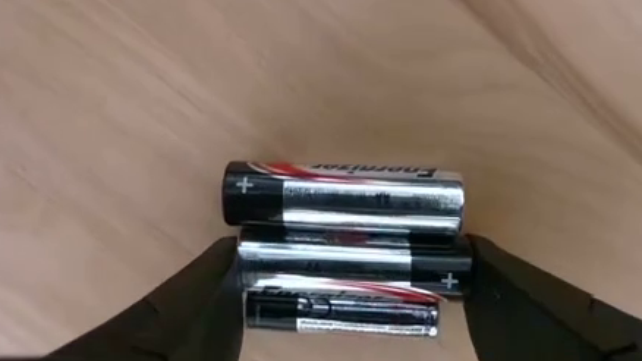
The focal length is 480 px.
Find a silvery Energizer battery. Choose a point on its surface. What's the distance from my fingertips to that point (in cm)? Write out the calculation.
Where the fingertips would meet: at (366, 257), depth: about 11.0 cm
Silvery Energizer battery: at (378, 198), depth: about 9.2 cm
Forward = object depth - fingertip depth = 9.2 - 11.0 = -1.8 cm
Right of the fingertips: about 0.1 cm
Down from the fingertips: about -1.4 cm
Total distance = sqrt(forward^2 + right^2 + down^2) = sqrt((-1.8)^2 + 0.1^2 + (-1.4)^2) = 2.3 cm
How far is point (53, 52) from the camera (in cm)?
10.2
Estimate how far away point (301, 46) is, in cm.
9.9
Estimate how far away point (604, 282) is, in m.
0.10
